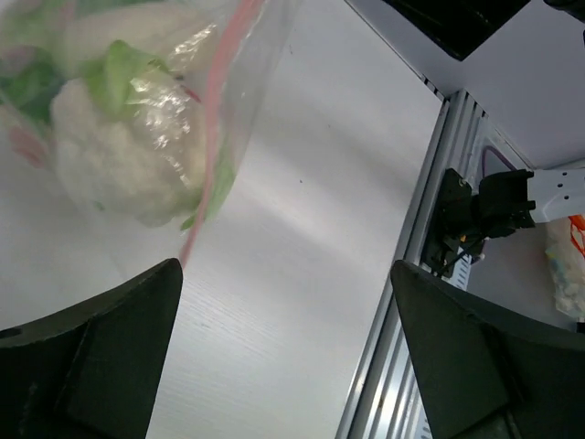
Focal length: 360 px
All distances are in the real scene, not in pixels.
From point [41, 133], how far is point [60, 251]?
It comes to 11.0 centimeters.
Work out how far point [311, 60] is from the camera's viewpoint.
It's about 54.4 centimeters away.
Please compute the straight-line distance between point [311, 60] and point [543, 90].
Just about 48.4 centimeters.
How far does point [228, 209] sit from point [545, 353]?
roughly 38.7 centimeters
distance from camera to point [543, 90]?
Close to 68.9 centimeters.
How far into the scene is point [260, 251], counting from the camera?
43.7 centimeters or so.
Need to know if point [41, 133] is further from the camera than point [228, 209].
no
